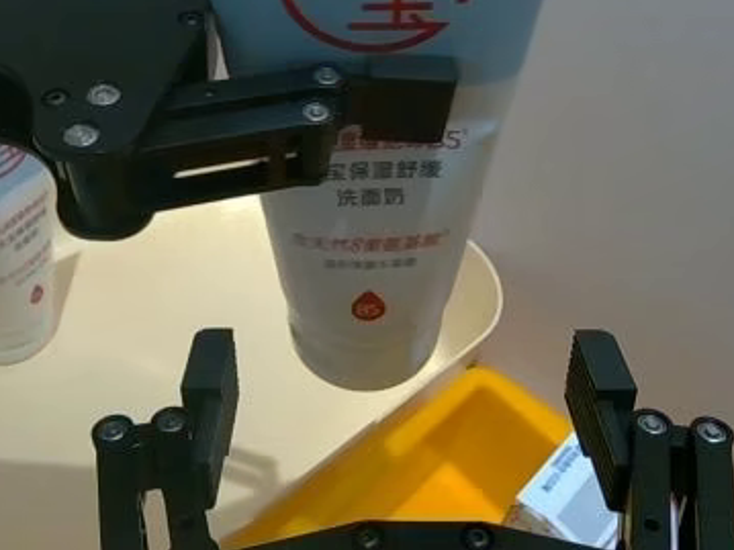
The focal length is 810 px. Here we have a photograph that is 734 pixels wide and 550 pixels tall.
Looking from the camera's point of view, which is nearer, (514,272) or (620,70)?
(620,70)

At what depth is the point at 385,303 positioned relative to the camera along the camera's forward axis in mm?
212

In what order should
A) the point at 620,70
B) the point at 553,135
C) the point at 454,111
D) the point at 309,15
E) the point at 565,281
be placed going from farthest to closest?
1. the point at 565,281
2. the point at 553,135
3. the point at 620,70
4. the point at 454,111
5. the point at 309,15

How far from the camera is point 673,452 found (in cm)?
14.7

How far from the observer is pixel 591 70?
0.356m

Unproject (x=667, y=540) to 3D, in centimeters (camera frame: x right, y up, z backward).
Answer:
(4.8, -4.2, -13.4)

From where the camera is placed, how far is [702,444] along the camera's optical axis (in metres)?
0.146

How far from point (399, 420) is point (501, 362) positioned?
0.416 feet

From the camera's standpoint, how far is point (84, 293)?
18.48 inches

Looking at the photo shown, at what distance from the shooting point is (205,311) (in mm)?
478

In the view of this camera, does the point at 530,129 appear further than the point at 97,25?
Yes

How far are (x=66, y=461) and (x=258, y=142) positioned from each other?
11.97 inches

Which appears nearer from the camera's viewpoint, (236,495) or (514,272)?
(236,495)

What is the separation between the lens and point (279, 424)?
1.430ft

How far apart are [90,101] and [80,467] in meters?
0.299

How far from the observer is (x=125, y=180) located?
5.47 inches

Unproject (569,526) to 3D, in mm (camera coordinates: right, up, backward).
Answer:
(75, -93, -310)

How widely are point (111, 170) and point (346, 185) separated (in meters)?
0.059

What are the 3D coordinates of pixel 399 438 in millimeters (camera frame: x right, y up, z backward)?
(14, -71, -361)

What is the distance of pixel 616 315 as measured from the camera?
0.403 meters

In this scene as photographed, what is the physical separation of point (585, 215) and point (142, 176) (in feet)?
0.950

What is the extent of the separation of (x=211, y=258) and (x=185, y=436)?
0.368m

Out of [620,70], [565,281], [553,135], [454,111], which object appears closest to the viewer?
[454,111]
